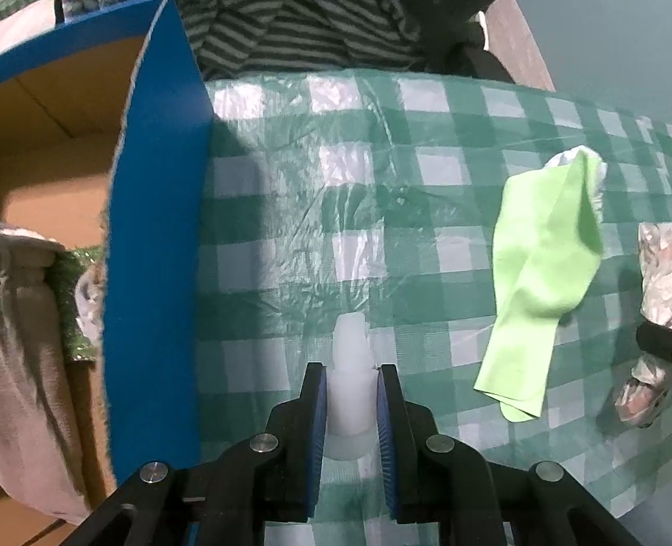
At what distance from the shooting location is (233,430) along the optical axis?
191 mm

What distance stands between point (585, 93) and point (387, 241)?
0.632 meters

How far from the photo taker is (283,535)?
179 millimetres

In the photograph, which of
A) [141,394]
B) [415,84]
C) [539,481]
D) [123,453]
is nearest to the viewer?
[539,481]

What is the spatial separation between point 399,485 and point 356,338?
0.206ft

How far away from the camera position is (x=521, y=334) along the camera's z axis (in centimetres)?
20.8

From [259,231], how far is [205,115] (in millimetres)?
83

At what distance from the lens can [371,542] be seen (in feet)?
0.595

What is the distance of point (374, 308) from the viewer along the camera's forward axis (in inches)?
8.26

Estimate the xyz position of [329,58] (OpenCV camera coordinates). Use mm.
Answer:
(-10, -274, 403)

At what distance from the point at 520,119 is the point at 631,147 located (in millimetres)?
146

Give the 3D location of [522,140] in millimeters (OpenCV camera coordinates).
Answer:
(145, -105, 242)

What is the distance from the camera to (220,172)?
21.9 cm

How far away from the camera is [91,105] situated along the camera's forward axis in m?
0.187

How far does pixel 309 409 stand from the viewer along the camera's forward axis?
9.3 cm

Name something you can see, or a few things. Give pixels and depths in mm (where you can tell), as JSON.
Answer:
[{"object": "checked bench", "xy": [409, 165], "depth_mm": 229}, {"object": "grey fleece pouch", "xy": [5, 354]}, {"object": "lime-green cloth", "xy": [538, 284], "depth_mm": 200}]

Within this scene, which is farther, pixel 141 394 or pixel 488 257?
pixel 488 257

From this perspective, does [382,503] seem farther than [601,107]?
No
